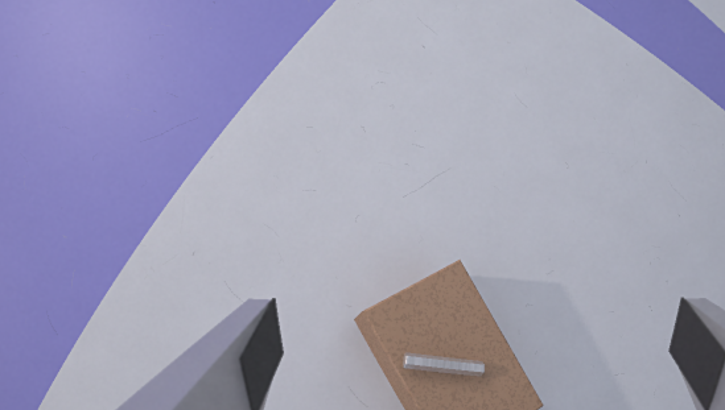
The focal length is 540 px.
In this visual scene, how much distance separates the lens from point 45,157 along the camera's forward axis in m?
0.232

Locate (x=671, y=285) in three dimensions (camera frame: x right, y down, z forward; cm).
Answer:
(16.6, 4.4, 25.6)

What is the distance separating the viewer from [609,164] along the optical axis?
27.5cm

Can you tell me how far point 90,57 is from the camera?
252 mm

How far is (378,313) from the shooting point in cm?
20.3

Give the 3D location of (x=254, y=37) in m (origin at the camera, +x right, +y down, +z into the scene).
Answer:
(-0.058, -0.087, 0.269)

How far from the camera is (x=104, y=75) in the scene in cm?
25.0

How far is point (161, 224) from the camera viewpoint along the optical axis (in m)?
0.229

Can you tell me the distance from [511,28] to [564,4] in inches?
1.98

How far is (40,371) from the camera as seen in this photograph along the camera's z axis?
20.1cm

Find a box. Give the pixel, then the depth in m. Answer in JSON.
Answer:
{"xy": [452, 332], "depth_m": 0.205}

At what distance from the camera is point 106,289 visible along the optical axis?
21.7 cm

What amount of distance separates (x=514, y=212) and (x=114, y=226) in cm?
18.9
